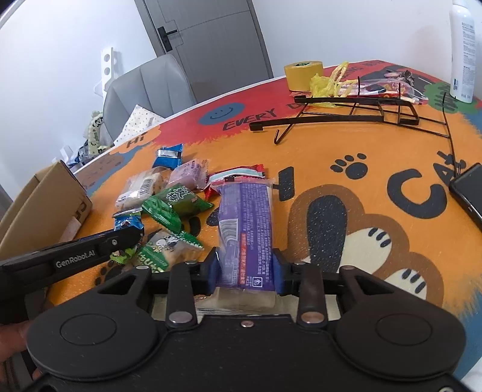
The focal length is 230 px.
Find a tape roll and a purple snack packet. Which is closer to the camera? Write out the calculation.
Tape roll: at (300, 72), depth ≈ 38.1 cm
Purple snack packet: at (245, 208), depth ≈ 14.6 cm
Compare the depths: 14.6 < 38.1
Closer: purple snack packet
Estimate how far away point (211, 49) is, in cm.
157.4
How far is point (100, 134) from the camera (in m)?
1.446
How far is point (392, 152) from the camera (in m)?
0.222
